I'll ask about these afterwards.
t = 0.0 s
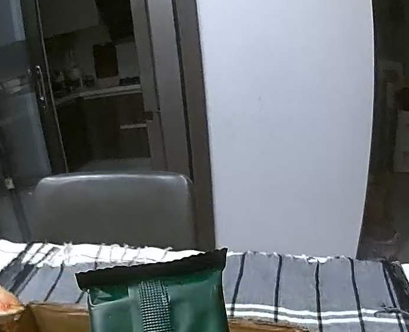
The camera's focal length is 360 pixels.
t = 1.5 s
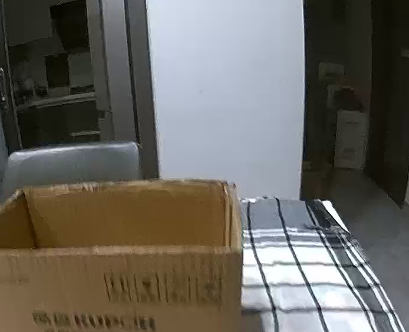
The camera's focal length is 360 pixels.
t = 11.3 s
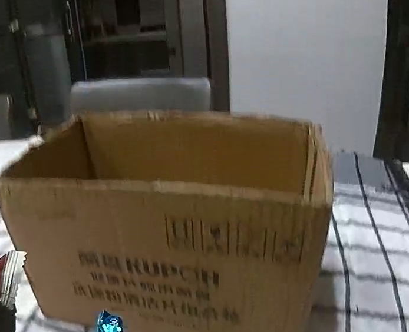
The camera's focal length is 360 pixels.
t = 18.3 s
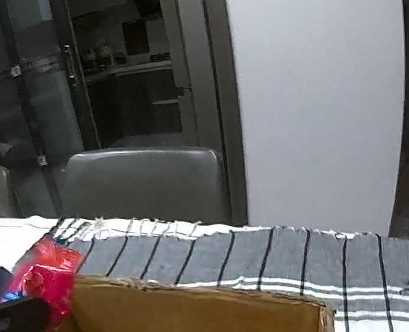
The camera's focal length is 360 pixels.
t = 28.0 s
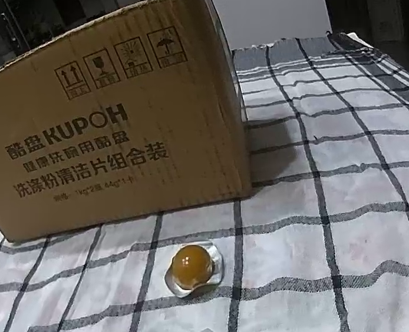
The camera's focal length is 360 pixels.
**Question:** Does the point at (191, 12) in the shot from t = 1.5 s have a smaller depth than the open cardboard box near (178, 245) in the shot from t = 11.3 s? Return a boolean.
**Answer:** False

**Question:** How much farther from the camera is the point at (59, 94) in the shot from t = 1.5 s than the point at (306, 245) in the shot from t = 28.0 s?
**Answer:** 3.43 m

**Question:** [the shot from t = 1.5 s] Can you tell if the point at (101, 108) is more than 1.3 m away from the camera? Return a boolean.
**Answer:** True

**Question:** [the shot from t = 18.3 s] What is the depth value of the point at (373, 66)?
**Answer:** About 1.14 m

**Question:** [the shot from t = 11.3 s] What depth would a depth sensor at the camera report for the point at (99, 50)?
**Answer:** About 3.50 m

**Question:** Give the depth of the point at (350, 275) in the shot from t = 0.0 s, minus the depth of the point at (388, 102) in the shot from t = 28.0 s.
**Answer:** 0.17 m

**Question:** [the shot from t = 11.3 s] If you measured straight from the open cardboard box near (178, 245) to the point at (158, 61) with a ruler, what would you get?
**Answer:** About 3.44 m

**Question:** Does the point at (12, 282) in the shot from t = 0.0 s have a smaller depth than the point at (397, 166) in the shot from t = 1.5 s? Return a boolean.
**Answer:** True

